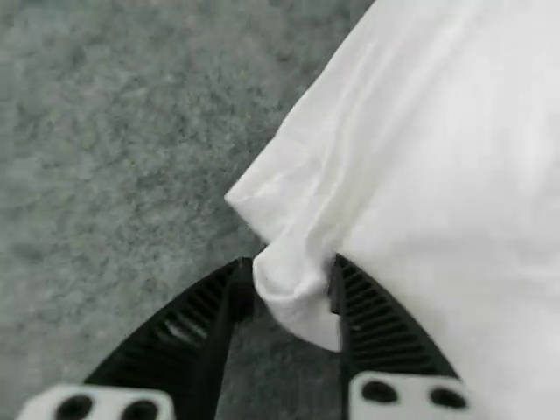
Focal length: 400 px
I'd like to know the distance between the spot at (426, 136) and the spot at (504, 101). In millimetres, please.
29 millimetres
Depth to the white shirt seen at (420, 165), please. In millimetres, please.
128 millimetres
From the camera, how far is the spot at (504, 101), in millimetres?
130 millimetres
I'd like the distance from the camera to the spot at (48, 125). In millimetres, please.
117 millimetres
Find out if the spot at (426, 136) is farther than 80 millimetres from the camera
Yep
